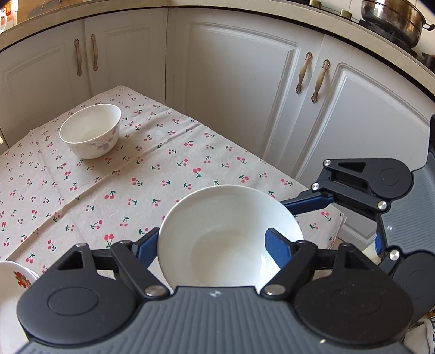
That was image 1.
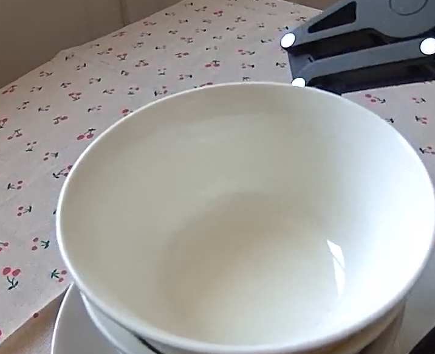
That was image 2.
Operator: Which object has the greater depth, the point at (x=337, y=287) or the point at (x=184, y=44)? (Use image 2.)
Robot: the point at (x=184, y=44)
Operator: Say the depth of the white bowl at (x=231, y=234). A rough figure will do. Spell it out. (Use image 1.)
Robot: eighteen centimetres
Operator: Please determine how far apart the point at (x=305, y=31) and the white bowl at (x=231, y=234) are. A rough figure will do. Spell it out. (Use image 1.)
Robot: fifty-eight centimetres
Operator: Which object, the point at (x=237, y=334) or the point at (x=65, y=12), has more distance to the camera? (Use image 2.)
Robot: the point at (x=65, y=12)
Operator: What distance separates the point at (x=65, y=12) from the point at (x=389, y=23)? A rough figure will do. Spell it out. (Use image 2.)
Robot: sixty-nine centimetres
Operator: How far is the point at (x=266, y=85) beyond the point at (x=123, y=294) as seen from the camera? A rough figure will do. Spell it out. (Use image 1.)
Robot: fifty-six centimetres
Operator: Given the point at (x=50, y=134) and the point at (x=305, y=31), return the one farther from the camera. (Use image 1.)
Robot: the point at (x=305, y=31)
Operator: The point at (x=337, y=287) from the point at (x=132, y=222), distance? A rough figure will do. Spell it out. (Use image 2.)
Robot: seven centimetres
